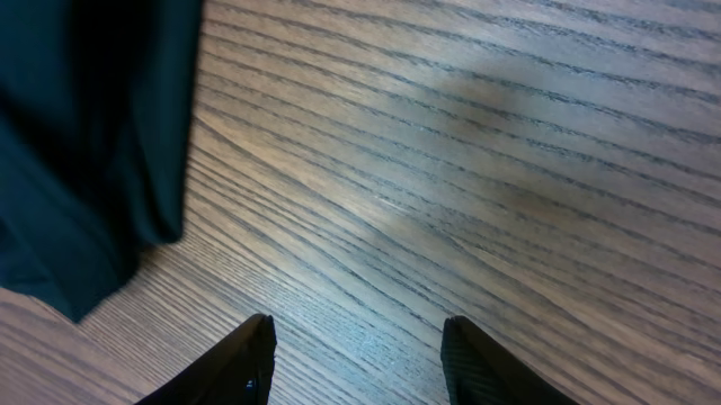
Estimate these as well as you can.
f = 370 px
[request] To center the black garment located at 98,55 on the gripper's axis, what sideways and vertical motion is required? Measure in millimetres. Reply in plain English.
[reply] To line the gripper up with the black garment located at 98,55 in its own frame, it should move 120 millimetres to the left and 63 millimetres up.
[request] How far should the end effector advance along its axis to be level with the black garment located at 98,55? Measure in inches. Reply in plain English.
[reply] The along-axis distance from the fingertips to the black garment located at 98,55 works out to 4.2 inches.
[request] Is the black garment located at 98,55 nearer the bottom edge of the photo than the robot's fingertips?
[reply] No.
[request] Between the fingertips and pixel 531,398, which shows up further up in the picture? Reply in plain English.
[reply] In the picture, the fingertips appear further up.
